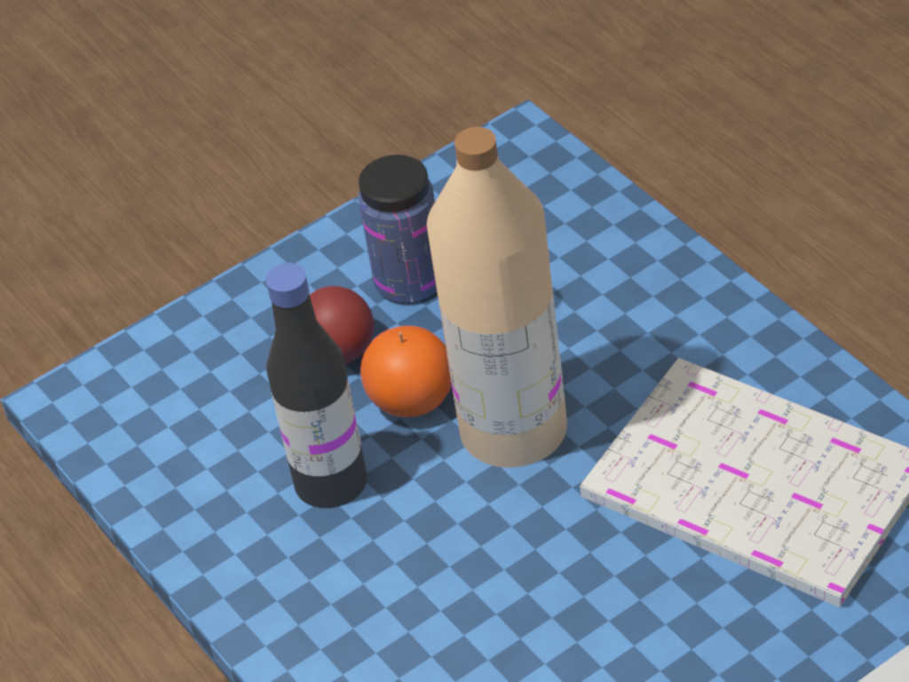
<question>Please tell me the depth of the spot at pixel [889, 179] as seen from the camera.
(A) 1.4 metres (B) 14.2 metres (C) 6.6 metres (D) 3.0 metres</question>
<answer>(D)</answer>
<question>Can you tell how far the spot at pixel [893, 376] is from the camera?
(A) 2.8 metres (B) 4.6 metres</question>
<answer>(A)</answer>
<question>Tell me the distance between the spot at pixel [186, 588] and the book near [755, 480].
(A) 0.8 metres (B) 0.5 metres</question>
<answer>(B)</answer>
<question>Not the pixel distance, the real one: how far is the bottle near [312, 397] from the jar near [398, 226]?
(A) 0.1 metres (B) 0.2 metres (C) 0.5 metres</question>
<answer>(B)</answer>
